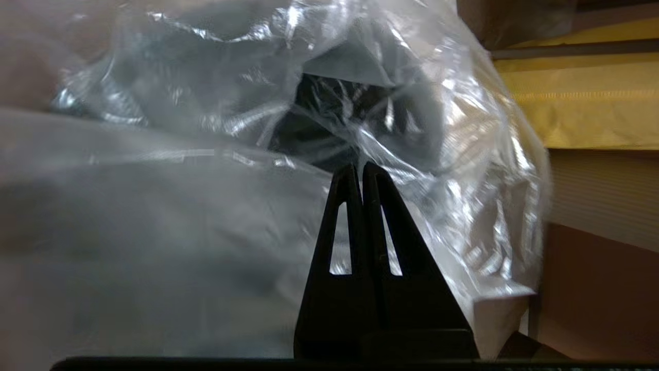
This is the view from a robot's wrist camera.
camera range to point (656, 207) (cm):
58.6
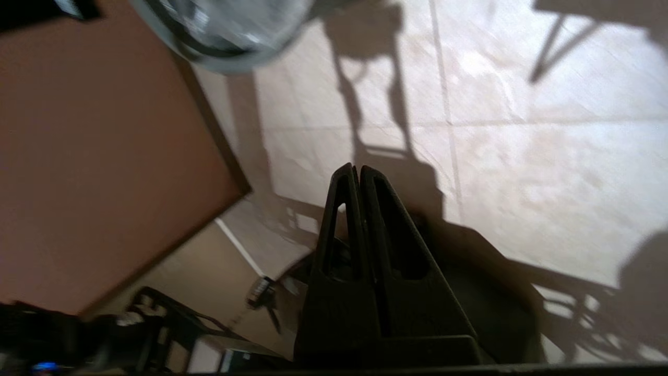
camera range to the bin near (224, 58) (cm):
32.0
